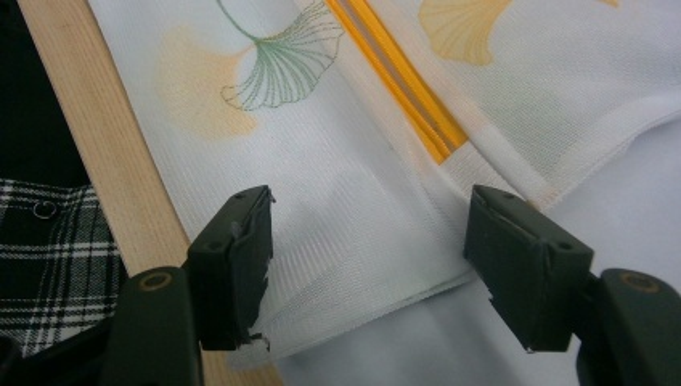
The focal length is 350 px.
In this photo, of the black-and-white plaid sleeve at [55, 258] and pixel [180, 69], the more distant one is the black-and-white plaid sleeve at [55, 258].
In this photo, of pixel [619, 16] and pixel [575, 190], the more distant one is pixel [619, 16].
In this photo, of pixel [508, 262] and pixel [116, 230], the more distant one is pixel [116, 230].
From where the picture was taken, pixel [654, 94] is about 11 cm away.
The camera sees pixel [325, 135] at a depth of 10 cm.
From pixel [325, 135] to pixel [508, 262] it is 6 cm.
